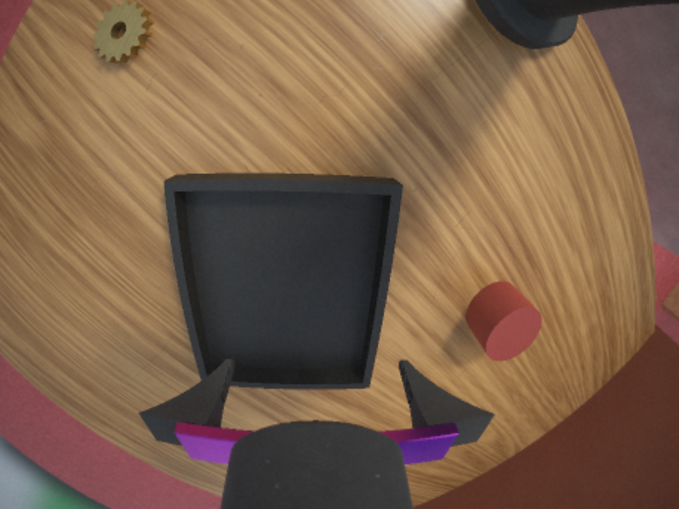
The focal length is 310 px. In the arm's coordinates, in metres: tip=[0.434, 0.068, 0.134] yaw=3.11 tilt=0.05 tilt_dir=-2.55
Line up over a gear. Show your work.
Gear: at (114, 27)
Going straight down, the gripper lands at: (313, 282)
Gap right in the image ~ -0.130 m
Gap up in the image ~ 0.186 m
Image right, in the arm's axes = (cos(yaw), sin(yaw)) = (cos(3.11), sin(3.11)) = (-1.000, 0.032)
Image up, in the arm's axes = (-sin(yaw), cos(yaw)) = (-0.032, -1.000)
Move = gap right * image right + gap up * image up = -0.130 * (-1.000, 0.032) + 0.186 * (-0.032, -1.000) = (0.124, -0.190) m
New position = tip + move = (0.434, 0.068) + (0.124, -0.190) = (0.558, -0.122) m
Distance to move = sqrt(0.124**2 + (-0.190)**2) = 0.227 m
Lined up before moving (within 0.02 m)? 0.227 >= 0.02, so no
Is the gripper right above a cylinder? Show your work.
Cylinder: at (503, 321)
Going straight down, the gripper lands at: (313, 282)
Gap right in the image ~ 0.139 m
Gap up in the image ~ -0.018 m
Image right, in the arm's axes = (cos(yaw), sin(yaw)) = (cos(3.11), sin(3.11)) = (-1.000, 0.032)
Image up, in the arm's axes = (-sin(yaw), cos(yaw)) = (-0.032, -1.000)
Move = gap right * image right + gap up * image up = 0.139 * (-1.000, 0.032) + (-0.018) * (-0.032, -1.000) = (-0.138, 0.022) m
New position = tip + move = (0.434, 0.068) + (-0.138, 0.022) = (0.296, 0.090) m
Distance to move = sqrt((-0.138)**2 + 0.022**2) = 0.140 m
Lined up (within 0.02 m)? 0.140 >= 0.02, so no
